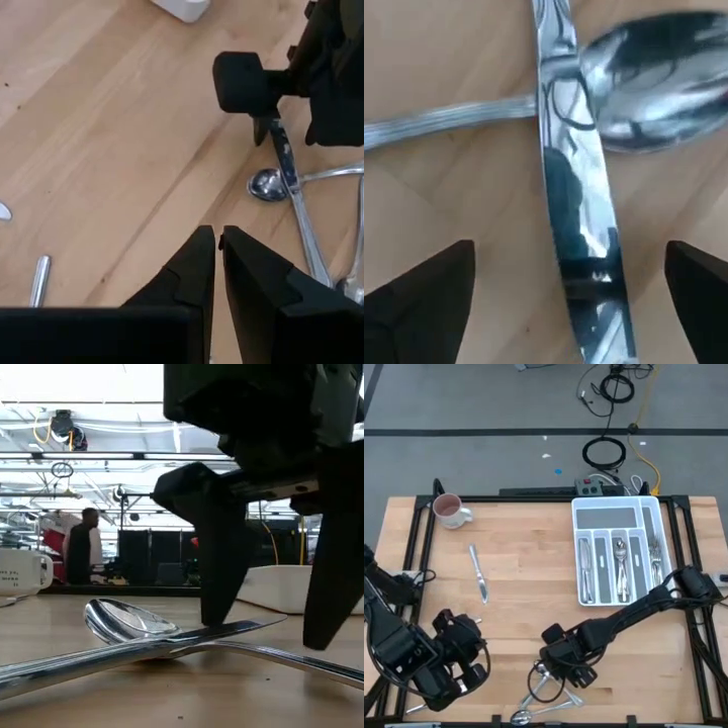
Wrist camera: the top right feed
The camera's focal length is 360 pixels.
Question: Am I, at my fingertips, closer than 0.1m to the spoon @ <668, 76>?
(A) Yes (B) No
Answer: A

